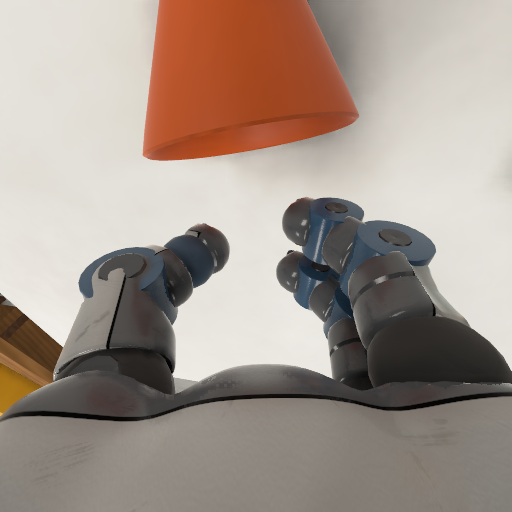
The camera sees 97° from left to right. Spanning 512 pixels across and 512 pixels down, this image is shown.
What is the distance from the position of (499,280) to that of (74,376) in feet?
1.100

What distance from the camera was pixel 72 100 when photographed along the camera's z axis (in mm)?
175

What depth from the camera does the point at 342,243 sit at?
79 millimetres

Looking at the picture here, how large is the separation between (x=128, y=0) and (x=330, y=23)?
0.393 ft

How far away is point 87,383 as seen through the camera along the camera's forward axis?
1.60 inches

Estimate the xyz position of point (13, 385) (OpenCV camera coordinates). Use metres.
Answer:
(-1.431, 0.764, 1.334)

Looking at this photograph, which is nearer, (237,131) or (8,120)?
(237,131)

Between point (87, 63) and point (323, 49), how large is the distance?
0.170 meters

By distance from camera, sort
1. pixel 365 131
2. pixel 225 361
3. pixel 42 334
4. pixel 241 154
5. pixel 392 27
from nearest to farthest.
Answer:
pixel 392 27 → pixel 365 131 → pixel 241 154 → pixel 225 361 → pixel 42 334

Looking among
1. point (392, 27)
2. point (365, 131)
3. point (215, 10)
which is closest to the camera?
point (215, 10)

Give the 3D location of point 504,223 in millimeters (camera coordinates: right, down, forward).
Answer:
(208, -27, 189)

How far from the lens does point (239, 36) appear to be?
75mm

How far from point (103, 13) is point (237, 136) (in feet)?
0.344

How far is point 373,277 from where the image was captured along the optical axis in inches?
2.45

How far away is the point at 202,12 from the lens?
0.253 feet

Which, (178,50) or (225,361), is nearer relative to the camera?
(178,50)

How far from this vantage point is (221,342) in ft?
1.330

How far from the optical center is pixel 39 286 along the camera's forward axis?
0.370 meters

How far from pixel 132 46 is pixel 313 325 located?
0.341 metres

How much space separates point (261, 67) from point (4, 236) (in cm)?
40.3

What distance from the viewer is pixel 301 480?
2.5 centimetres

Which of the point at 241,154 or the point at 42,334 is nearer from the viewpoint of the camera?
the point at 241,154

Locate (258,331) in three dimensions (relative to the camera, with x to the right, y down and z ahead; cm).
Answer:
(0.4, 12.1, 36.2)
